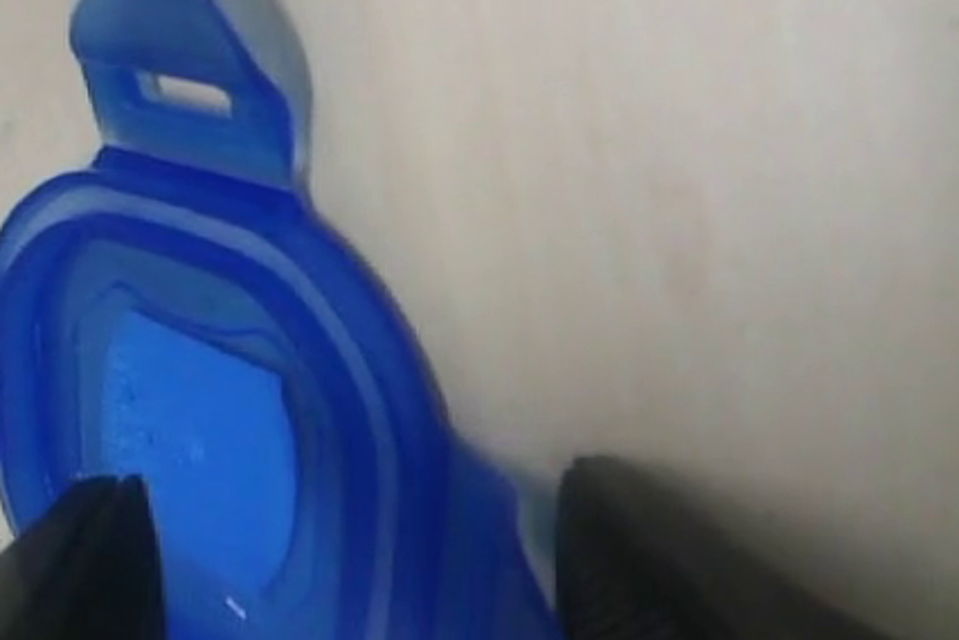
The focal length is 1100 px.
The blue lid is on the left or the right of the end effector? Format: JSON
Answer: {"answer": "left"}
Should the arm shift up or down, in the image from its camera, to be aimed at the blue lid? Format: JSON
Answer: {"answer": "up"}
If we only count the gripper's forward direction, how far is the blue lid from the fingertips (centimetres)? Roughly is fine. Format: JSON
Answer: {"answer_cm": 4}
